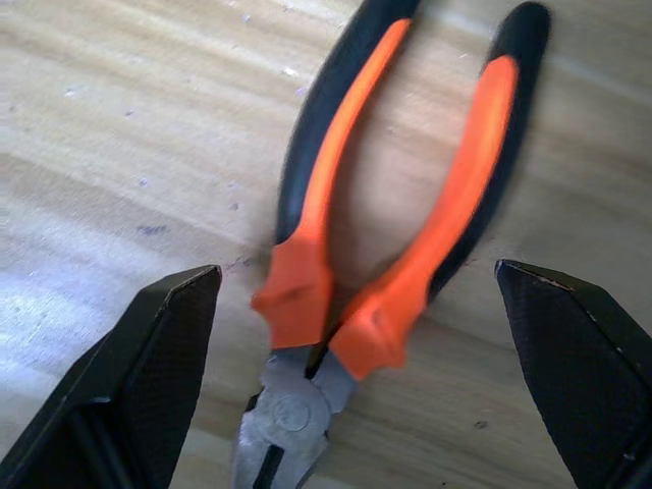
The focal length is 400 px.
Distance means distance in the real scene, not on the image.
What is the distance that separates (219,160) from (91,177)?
0.037 metres

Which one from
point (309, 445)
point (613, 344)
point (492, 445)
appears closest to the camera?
point (613, 344)

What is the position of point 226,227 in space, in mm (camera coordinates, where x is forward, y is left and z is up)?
(114, 27, 4)

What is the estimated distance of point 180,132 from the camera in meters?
0.111

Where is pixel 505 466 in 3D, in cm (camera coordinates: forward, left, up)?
(12.0, -5.5, -6.8)

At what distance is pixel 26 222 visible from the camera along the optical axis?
0.112 m

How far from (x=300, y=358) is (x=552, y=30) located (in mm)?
109

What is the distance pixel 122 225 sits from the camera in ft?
0.370

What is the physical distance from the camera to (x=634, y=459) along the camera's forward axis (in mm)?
60

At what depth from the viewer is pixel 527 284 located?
87 mm

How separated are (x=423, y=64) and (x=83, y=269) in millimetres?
111

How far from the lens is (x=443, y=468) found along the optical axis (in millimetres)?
120

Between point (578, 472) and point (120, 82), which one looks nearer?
point (578, 472)

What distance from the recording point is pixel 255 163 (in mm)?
112

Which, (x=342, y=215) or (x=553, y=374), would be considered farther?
(x=342, y=215)

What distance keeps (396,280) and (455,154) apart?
4.1cm

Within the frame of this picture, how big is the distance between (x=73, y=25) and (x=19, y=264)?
6.8 centimetres

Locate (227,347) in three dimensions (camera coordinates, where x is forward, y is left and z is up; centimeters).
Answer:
(11.6, 2.8, -3.1)

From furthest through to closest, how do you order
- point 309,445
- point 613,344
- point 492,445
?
1. point 492,445
2. point 309,445
3. point 613,344

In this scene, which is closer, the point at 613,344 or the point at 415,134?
the point at 613,344

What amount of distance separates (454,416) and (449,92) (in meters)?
0.093

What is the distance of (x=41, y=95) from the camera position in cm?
10.9

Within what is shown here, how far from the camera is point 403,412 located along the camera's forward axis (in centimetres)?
11.8
